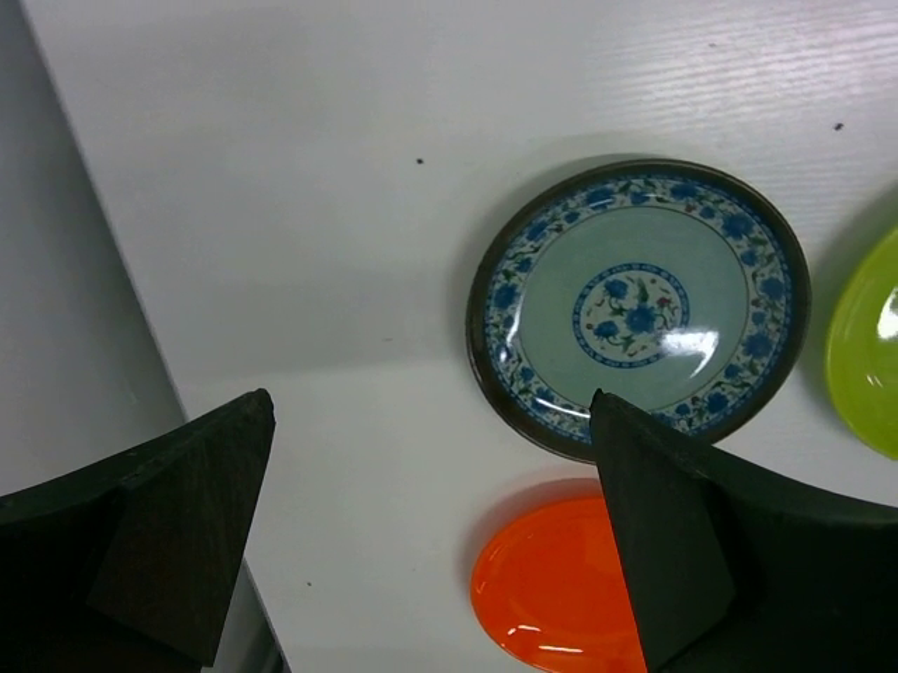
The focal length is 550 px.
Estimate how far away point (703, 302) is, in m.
0.253
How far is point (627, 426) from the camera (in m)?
0.119
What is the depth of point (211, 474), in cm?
11.2
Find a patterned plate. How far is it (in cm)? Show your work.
Position in the image: (650, 283)
Opposite edges: (467, 333), (807, 280)
Size in the image = √((807 − 467)² + (333 − 280)²) = 344 px
Physical size ≈ 14.9 cm
Depth = focal length × physical size ÷ size in the image = 550 × 14.9 ÷ 344 = 23.8 cm
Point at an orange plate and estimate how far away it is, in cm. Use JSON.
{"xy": [550, 599], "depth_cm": 34.0}
